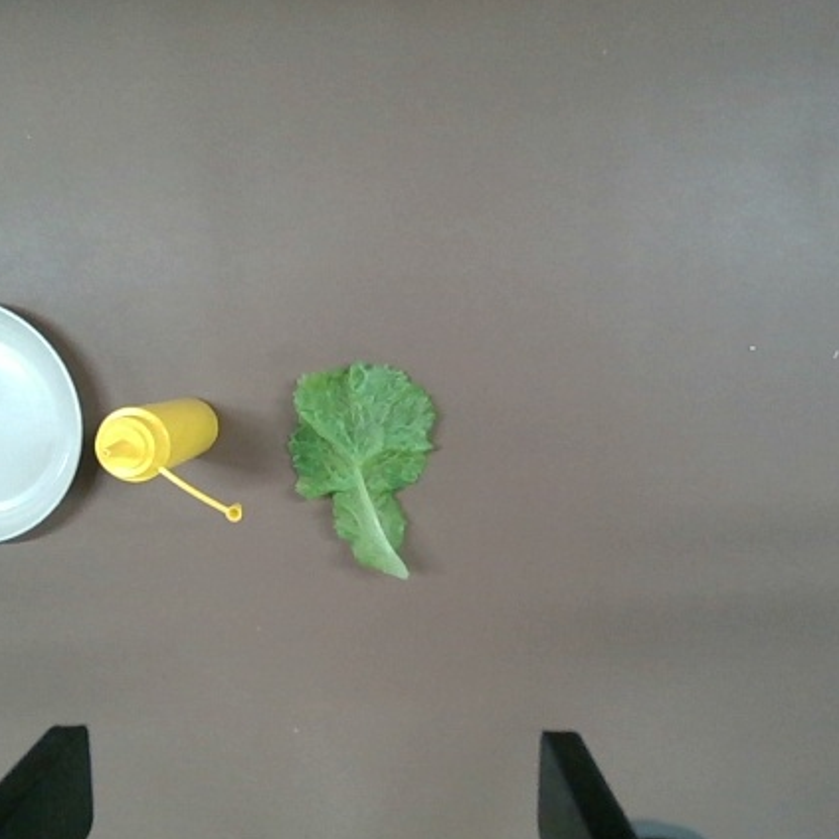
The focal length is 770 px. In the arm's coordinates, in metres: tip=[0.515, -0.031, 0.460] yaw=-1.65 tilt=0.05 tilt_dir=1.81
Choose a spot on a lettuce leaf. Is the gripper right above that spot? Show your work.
Lettuce leaf: at (361, 446)
Going straight down, the gripper lands at: (382, 470)
Offset right in the image ≈ -0.016 m
Offset up in the image ≈ 0.021 m
Image right, in the arm's axes = (cos(yaw), sin(yaw)) = (cos(-1.65), sin(-1.65)) = (-0.079, -0.997)
Image up, in the arm's axes = (-sin(yaw), cos(yaw)) = (0.997, -0.079)
Move = offset right × image right + offset up × image up = -0.016 × (-0.079, -0.997) + 0.021 × (0.997, -0.079) = (0.022, 0.014) m
Target = tip + move = (0.515, -0.031) + (0.022, 0.014) = (0.537, -0.017) m
Distance to move = √(0.022² + 0.014²) = 0.026 m
Lined up (within 0.02 m)? 0.026 ≥ 0.02, so no
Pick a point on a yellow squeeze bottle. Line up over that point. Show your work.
Yellow squeeze bottle: at (145, 438)
Going straight down, the gripper lands at: (382, 470)
Offset right in the image ≈ -0.143 m
Offset up in the image ≈ 0.040 m
Image right, in the arm's axes = (cos(yaw), sin(yaw)) = (cos(-1.65), sin(-1.65)) = (-0.079, -0.997)
Image up, in the arm's axes = (-sin(yaw), cos(yaw)) = (0.997, -0.079)
Move = offset right × image right + offset up × image up = -0.143 × (-0.079, -0.997) + 0.040 × (0.997, -0.079) = (0.051, 0.139) m
Target = tip + move = (0.515, -0.031) + (0.051, 0.139) = (0.566, 0.108) m
Distance to move = √(0.051² + 0.139²) = 0.148 m
Lined up before moving (within 0.02 m)? 0.148 ≥ 0.02, so no
